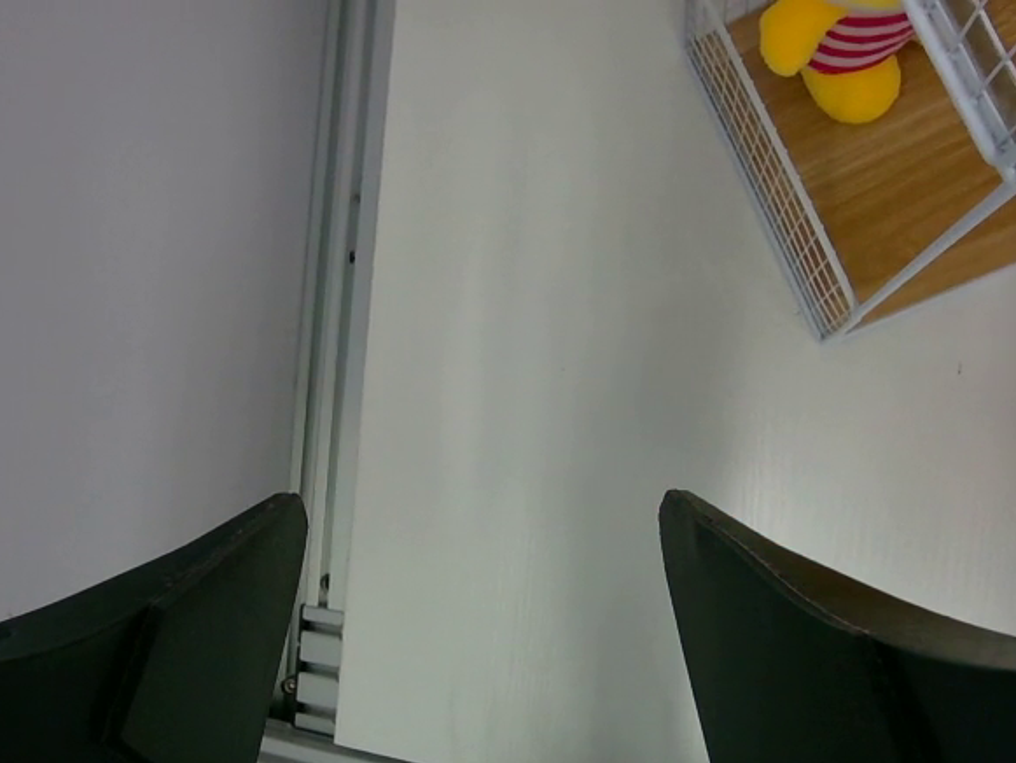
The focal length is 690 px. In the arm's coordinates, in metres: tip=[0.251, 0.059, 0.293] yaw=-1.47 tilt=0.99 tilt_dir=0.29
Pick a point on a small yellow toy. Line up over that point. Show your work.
Small yellow toy: pixel (842, 44)
Where the gripper would land: (614, 492)
Offset right in the image ≈ 0.123 m
Offset up in the image ≈ 0.218 m
Image right, in the arm's axes = (cos(yaw), sin(yaw)) = (cos(-1.47), sin(-1.47)) = (0.101, -0.995)
Image up, in the arm's axes = (-sin(yaw), cos(yaw)) = (0.995, 0.101)
Move = offset right · image right + offset up · image up = 0.123 · (0.101, -0.995) + 0.218 · (0.995, 0.101) = (0.229, -0.100) m
New position = tip + move = (0.251, 0.059) + (0.229, -0.100) = (0.480, -0.041) m
Length of the move = √(0.229² + (-0.100)²) = 0.250 m
Lined up to begin with (within 0.02 m)? 0.250 ≥ 0.02, so no
